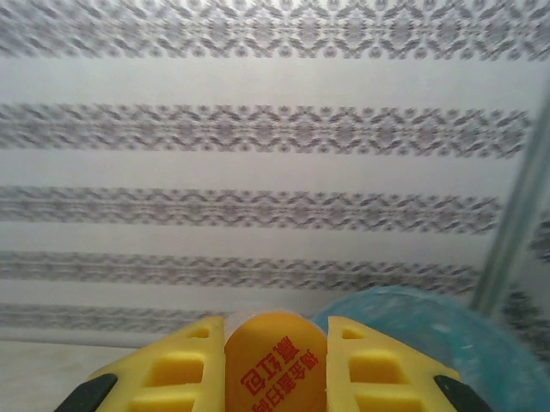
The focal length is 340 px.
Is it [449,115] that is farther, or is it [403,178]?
[403,178]

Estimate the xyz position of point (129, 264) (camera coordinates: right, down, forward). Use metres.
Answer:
(-0.274, 0.104, 0.632)

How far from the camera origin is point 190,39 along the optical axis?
0.451 metres

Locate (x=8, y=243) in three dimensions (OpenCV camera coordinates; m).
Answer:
(-0.497, 0.063, 0.622)

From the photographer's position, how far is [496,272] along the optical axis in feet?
1.878

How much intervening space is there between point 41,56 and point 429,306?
0.637m

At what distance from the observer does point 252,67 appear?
1.518 feet

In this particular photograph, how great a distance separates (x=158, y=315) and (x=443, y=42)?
0.679 metres

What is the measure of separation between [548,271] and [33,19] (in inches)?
31.30

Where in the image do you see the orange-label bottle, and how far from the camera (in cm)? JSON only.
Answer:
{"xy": [275, 365], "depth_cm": 8.3}

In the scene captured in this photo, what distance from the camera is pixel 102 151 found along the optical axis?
0.531m

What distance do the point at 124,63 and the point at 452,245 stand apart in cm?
59.0

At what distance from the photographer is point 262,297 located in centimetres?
65.4

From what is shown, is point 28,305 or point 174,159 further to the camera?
point 28,305

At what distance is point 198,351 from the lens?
0.238 feet

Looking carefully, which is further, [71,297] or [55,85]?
[71,297]

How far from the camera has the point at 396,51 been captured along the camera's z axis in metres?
0.443

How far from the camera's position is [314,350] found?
0.284 feet
